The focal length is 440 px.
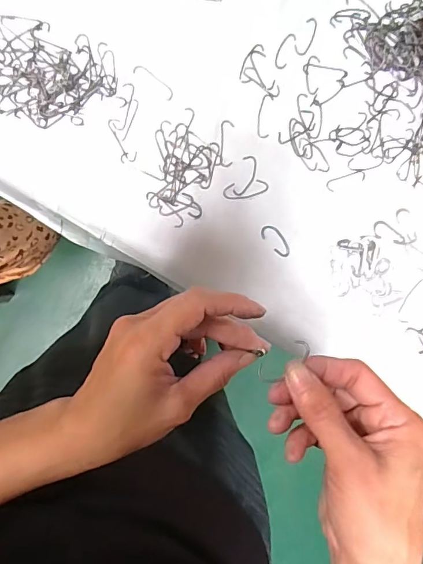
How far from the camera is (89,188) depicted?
40.6 centimetres

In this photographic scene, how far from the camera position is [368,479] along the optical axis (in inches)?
8.14

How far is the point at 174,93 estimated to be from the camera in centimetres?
41.1

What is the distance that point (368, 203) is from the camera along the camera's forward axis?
0.437 meters

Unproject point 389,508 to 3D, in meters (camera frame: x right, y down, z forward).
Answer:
(0.084, 0.107, 0.207)

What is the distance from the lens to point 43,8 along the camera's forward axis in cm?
39.6

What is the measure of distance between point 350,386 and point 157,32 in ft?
1.164

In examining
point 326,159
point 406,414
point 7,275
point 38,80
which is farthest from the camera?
point 7,275

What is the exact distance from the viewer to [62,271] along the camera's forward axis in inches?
45.98

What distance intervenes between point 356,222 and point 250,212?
10.7cm

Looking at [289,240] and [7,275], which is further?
[7,275]

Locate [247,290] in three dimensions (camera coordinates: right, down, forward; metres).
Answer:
(0.035, 0.009, 0.425)

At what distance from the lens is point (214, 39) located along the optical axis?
0.417 meters

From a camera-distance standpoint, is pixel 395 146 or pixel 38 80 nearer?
pixel 38 80

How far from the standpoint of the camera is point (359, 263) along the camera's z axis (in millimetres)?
435

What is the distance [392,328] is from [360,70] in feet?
0.849

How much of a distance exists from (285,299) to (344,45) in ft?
0.841

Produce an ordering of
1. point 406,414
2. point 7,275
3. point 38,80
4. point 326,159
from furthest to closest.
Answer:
point 7,275, point 326,159, point 38,80, point 406,414

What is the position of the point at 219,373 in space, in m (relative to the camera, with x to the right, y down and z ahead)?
(0.005, 0.054, 0.260)

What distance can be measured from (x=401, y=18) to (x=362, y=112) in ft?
0.334

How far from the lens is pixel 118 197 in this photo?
0.407 m

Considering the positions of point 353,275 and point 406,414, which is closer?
point 406,414

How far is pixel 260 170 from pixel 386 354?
223mm
